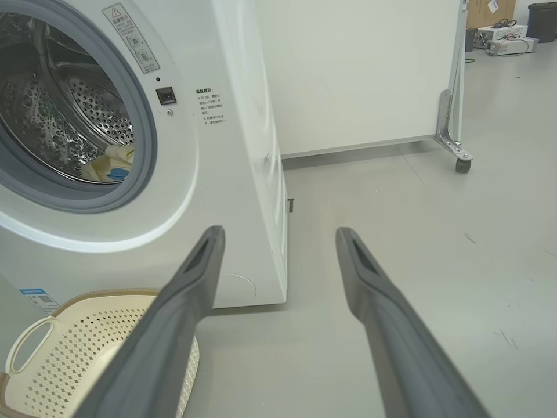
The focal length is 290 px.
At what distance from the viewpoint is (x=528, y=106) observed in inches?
50.47

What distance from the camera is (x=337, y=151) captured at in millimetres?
1145

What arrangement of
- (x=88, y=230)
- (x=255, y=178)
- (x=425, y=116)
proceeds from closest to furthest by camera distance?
(x=255, y=178) → (x=88, y=230) → (x=425, y=116)

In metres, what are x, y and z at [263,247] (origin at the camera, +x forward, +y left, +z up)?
(0.473, 0.024, -0.064)

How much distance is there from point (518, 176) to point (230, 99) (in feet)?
3.054

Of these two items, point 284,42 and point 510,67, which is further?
point 510,67

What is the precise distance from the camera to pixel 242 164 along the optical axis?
15.04 inches

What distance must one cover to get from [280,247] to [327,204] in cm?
33.6

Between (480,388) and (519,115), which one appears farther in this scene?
(519,115)

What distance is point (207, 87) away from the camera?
322mm

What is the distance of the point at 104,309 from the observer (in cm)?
51.8

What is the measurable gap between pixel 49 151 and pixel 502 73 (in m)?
2.365

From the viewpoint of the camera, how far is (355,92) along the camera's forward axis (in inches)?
35.64

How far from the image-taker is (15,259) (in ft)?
1.596

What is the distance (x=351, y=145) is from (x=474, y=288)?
23.67 inches

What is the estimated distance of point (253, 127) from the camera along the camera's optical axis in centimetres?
41.7

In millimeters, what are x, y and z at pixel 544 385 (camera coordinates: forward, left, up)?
(410, -393, -261)

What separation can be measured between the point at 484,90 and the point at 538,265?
1.344 meters

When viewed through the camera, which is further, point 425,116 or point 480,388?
point 425,116

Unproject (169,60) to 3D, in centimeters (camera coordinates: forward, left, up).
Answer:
(31.3, 12.2, 16.7)

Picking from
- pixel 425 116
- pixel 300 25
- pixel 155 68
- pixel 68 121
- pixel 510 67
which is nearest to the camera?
pixel 155 68

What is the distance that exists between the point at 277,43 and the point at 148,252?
68.5 centimetres

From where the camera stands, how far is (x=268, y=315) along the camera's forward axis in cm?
57.7
